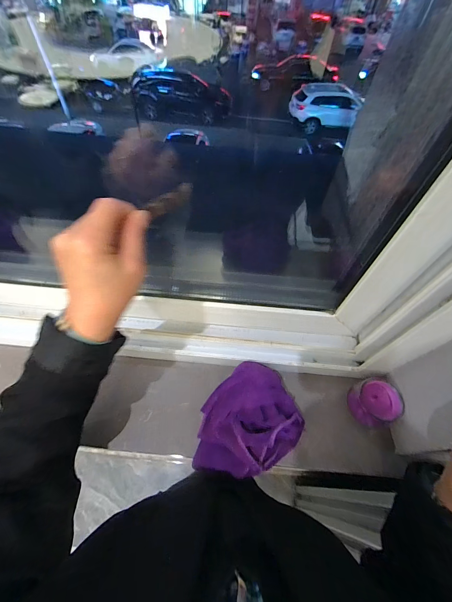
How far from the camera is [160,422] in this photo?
1.217ft

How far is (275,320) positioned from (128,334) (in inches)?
9.46

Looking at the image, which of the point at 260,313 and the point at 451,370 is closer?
the point at 451,370

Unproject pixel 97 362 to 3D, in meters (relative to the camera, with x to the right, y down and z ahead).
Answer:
(-0.130, 0.063, 0.261)

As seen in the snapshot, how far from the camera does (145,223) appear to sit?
0.776 ft

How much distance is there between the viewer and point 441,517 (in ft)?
0.925

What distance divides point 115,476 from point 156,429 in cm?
105.3

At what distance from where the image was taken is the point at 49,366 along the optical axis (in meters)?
0.226

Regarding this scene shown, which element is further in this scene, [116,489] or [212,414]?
[116,489]

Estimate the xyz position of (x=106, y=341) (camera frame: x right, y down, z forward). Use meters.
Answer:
(-0.113, 0.039, 0.245)

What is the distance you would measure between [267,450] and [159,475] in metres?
1.131

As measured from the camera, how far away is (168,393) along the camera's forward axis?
0.391 metres

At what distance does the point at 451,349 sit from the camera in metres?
0.285

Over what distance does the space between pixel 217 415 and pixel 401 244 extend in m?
0.292

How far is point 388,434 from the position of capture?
36.8 cm

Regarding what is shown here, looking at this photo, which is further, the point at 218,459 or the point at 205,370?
the point at 205,370

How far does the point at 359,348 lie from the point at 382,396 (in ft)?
0.234

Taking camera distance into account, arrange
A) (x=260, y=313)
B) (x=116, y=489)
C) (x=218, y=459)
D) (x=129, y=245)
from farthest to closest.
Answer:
(x=116, y=489) → (x=260, y=313) → (x=218, y=459) → (x=129, y=245)

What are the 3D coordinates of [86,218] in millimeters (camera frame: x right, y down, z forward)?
(-113, -66, 209)

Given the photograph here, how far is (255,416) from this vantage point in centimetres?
33.8

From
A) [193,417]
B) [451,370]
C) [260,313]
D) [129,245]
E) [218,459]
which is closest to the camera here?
[129,245]

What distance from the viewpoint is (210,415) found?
1.134ft

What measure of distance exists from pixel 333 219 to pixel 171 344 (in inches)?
20.89
